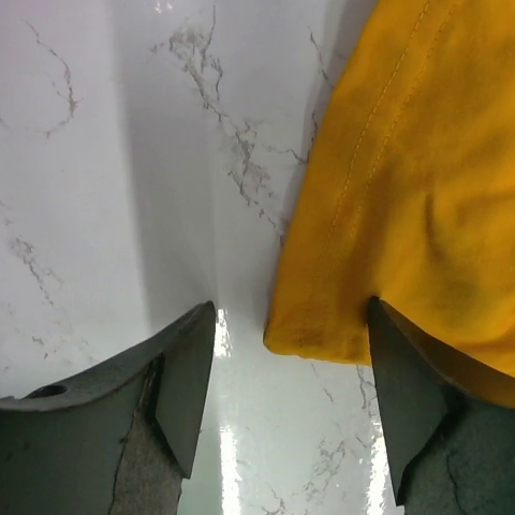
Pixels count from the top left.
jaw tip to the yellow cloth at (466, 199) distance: 7 cm
